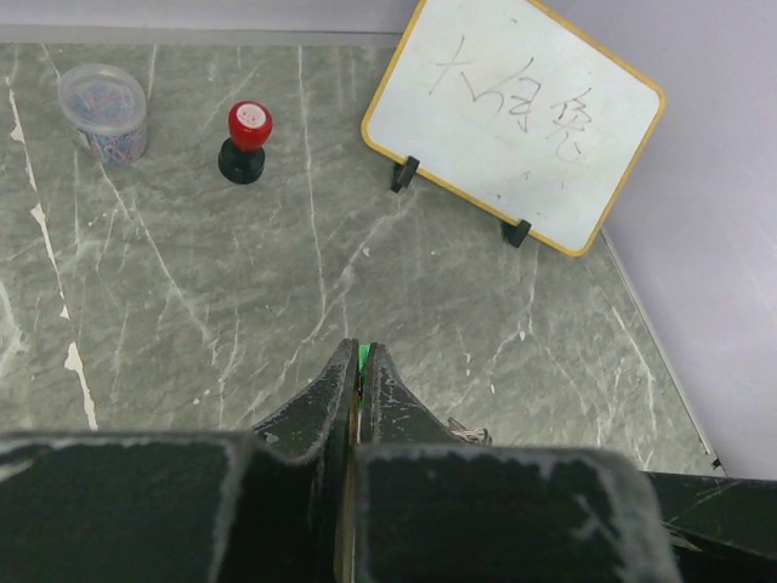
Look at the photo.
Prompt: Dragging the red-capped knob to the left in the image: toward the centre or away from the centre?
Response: away from the centre

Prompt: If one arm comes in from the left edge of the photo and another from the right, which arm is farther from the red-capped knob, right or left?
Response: right

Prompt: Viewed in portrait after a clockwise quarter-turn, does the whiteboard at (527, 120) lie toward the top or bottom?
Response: bottom

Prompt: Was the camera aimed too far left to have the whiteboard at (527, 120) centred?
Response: yes

